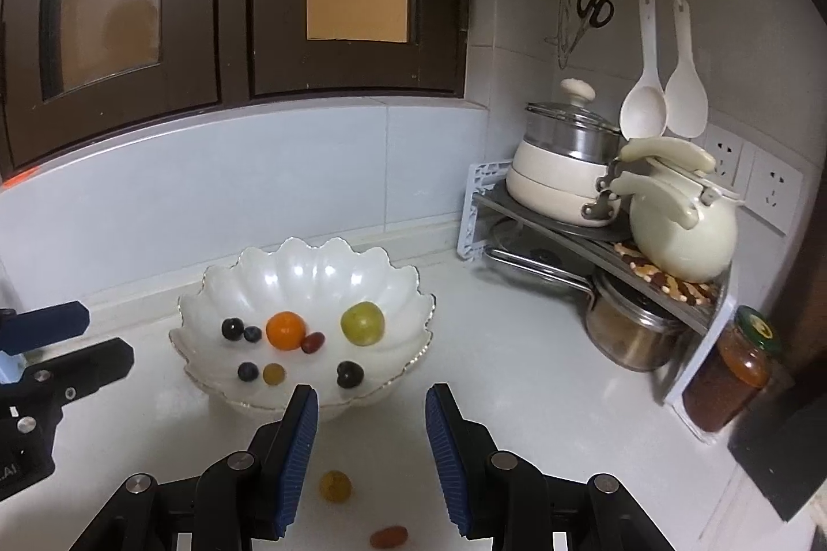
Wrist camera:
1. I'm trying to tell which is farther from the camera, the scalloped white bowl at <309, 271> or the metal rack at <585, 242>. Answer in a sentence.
As for the scalloped white bowl at <309, 271> and the metal rack at <585, 242>, the farther away is the scalloped white bowl.
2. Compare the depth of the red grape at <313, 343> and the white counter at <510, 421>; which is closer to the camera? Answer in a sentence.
Looking at the red grape at <313, 343> and the white counter at <510, 421>, what sits nearer the lens is the white counter.
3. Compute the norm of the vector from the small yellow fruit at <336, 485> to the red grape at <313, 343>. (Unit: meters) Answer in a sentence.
Between the small yellow fruit at <336, 485> and the red grape at <313, 343>, the distance is 0.171 m.
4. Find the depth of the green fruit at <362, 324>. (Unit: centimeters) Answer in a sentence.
In this image, the depth of the green fruit at <362, 324> is roughly 38.1 cm.
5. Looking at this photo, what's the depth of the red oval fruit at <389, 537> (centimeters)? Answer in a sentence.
Looking through the camera, the red oval fruit at <389, 537> is about 22.5 cm away.
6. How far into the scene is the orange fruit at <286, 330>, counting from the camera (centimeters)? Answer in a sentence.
Looking through the camera, the orange fruit at <286, 330> is about 38.1 cm away.
